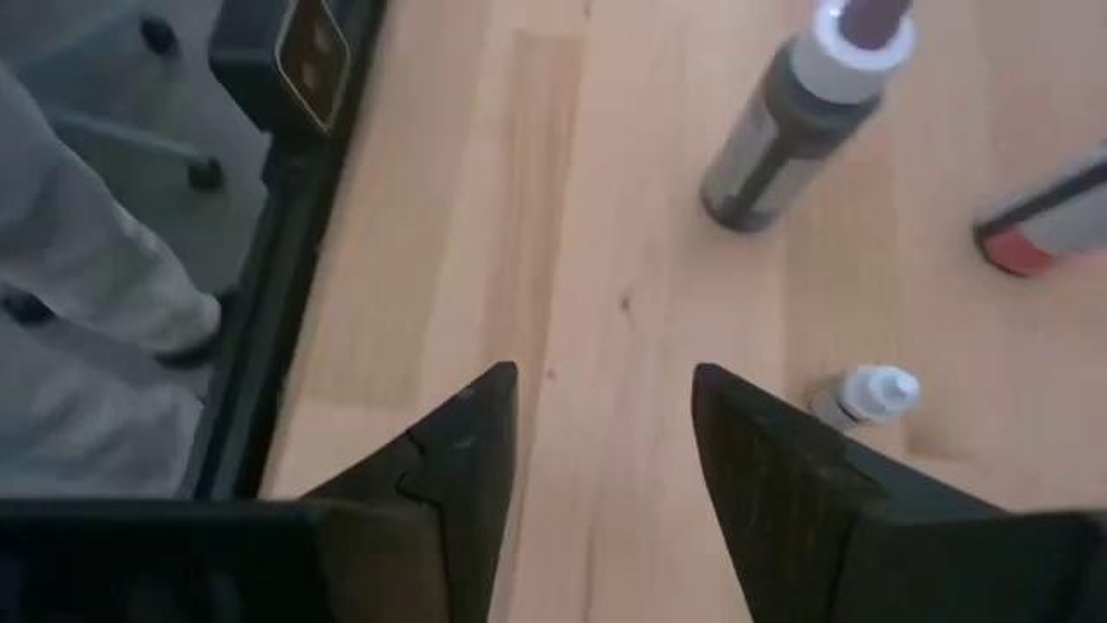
In this image, is the small white-capped bottle near (870,395) narrower than 1.4in? Answer in JSON.
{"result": true}
